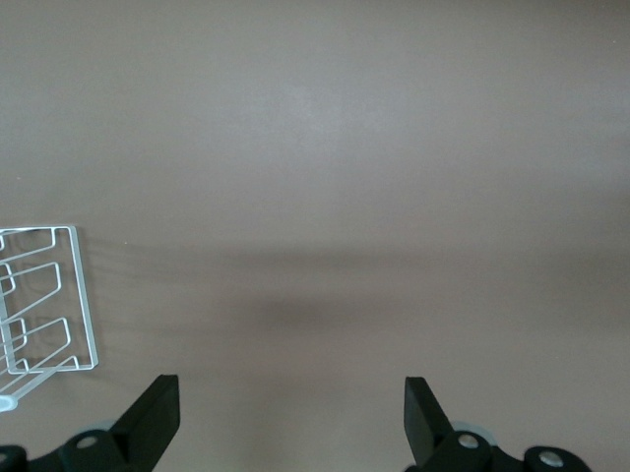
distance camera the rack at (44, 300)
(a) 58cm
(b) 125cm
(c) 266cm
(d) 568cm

a

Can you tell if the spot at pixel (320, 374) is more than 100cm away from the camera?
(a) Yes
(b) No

b

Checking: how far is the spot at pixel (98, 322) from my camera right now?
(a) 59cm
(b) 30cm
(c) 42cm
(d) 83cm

a

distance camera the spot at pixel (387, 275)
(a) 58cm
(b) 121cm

a

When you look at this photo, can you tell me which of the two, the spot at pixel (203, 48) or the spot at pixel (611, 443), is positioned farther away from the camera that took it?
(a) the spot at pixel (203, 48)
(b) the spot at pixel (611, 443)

b

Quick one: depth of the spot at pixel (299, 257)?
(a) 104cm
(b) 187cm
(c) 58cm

c

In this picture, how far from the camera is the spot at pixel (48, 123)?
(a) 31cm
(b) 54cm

b

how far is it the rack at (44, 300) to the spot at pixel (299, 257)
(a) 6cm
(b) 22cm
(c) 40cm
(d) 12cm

c

